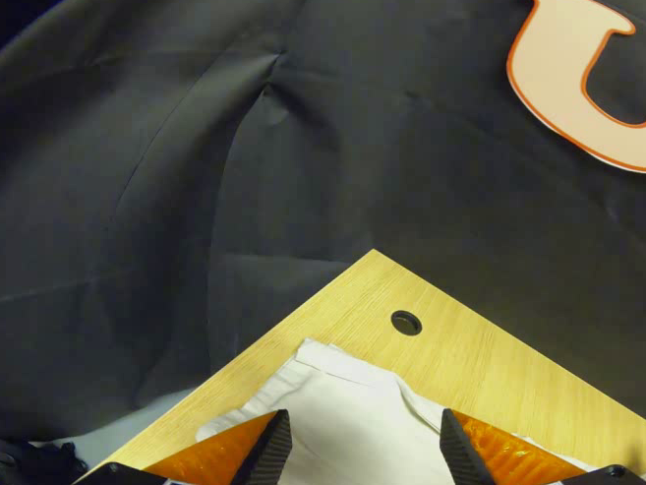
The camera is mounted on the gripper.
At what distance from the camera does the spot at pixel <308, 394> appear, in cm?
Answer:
34.3 cm
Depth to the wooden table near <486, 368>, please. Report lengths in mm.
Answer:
473 mm
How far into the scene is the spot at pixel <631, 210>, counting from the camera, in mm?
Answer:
295 mm
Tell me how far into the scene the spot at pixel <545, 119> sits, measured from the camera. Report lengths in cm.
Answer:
33.6 cm
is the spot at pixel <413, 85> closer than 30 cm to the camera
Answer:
no
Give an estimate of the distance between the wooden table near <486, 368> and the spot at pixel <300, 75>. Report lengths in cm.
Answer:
66.0 cm
